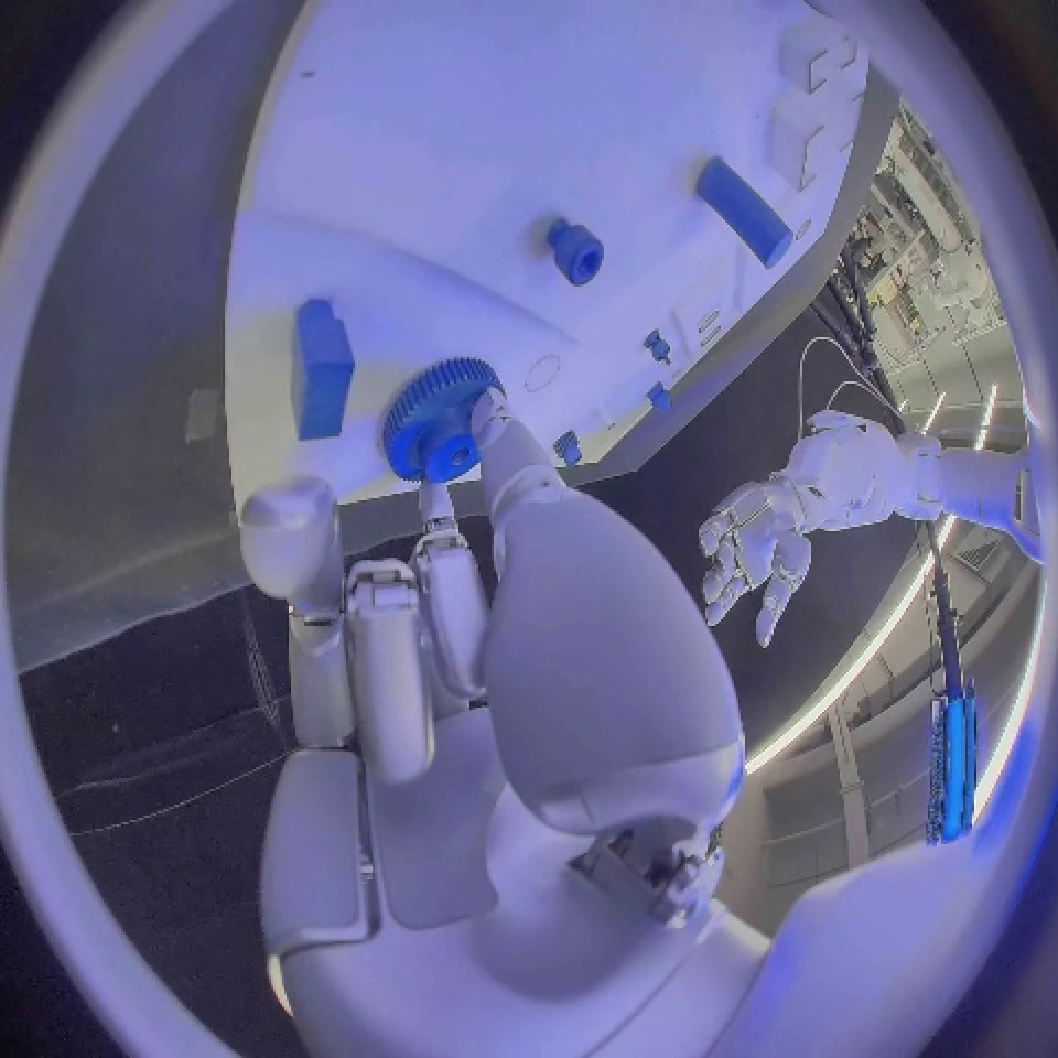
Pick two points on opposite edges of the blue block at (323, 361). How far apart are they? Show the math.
Real size ≈ 3.0 cm
Edge pixels: (318, 436), (328, 302)
Apparent size = sqrt((328 - 318)^2 + (436 - 302)^2) = 134 px
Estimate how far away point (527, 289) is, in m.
0.09
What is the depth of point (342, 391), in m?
0.06
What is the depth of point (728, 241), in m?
0.13
